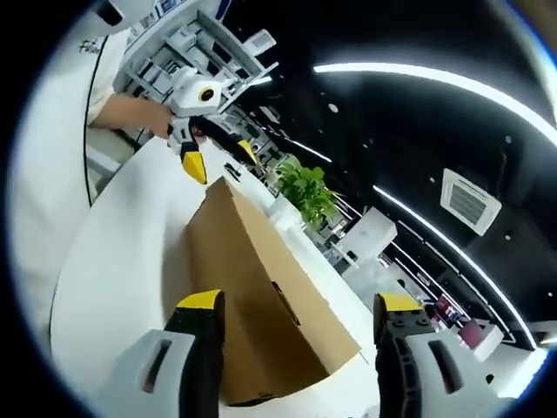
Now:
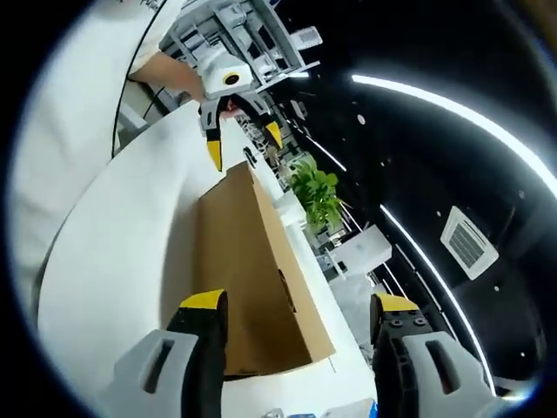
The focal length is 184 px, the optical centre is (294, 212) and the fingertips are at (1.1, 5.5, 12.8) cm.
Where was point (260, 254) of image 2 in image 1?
[251, 269]
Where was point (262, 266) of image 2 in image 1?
[255, 281]
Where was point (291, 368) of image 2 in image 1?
[309, 385]
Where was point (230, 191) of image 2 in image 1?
[212, 210]
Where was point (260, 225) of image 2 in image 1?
[246, 238]
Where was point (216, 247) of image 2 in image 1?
[209, 272]
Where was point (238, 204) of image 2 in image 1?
[222, 222]
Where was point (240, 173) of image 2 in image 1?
[219, 190]
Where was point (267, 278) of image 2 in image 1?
[262, 293]
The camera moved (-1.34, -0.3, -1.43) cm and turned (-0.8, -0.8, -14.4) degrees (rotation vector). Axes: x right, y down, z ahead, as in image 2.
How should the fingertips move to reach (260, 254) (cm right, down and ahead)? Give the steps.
Match in image 1: (251, 269)
Lens distortion: too large to triangulate
Depth ≈ 16.8 cm
Right of the camera ≈ -3.1 cm
Down from the camera ≈ 4.0 cm
Offset = (right, down, depth) − fingertips = (-3.1, 4.0, 16.8) − (1.1, 5.5, 12.8) = (-4.2, -1.5, 4.0) cm
If I closed now, would that point be between the fingertips? no
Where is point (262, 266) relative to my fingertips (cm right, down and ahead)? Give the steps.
Match in image 1: (255, 281)
Lens distortion: too large to triangulate
Depth ≈ 15.9 cm
Right of the camera ≈ -2.9 cm
Down from the camera ≈ 4.8 cm
Offset = (right, down, depth) − fingertips = (-2.9, 4.8, 15.9) − (1.1, 5.5, 12.8) = (-4.0, -0.7, 3.1) cm
If I closed now, would that point be between the fingertips? no
